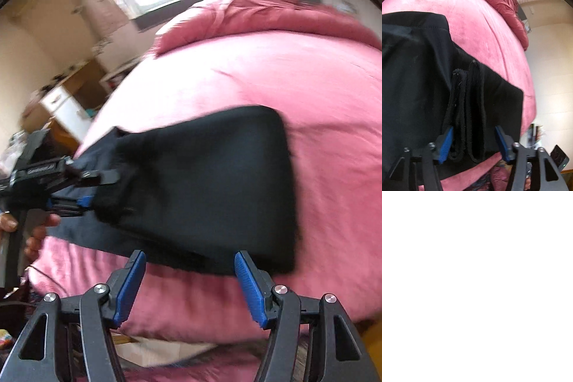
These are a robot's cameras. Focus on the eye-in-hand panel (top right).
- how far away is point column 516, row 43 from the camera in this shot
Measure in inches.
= 29.6
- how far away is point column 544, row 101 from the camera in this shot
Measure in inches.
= 59.1
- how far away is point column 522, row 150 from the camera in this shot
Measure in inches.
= 2.4
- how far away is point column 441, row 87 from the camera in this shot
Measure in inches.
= 4.9
